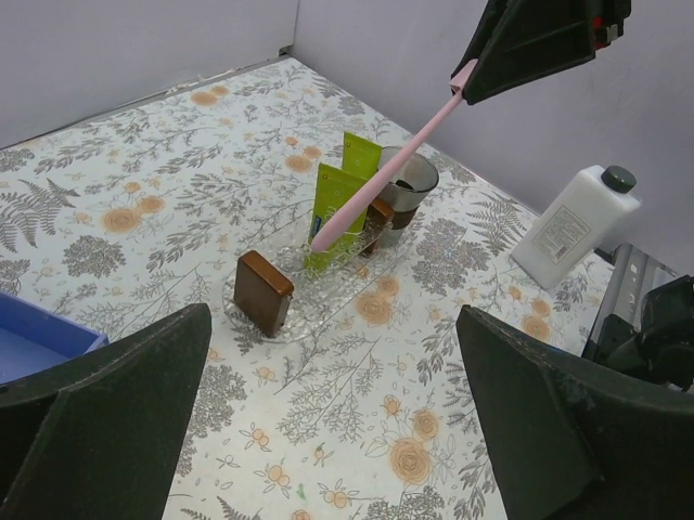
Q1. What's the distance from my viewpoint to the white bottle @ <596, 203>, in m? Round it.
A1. 0.50 m, roughly.

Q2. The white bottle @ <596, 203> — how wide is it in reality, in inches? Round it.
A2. I'd estimate 3 in.

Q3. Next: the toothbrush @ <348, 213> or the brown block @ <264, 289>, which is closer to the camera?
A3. The toothbrush is in front.

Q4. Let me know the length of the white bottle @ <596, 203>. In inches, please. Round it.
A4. Looks like 7 in.

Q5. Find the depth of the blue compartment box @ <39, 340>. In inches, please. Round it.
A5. Roughly 15 in from the viewpoint.

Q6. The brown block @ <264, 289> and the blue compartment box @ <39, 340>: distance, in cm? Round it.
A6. roughly 20 cm

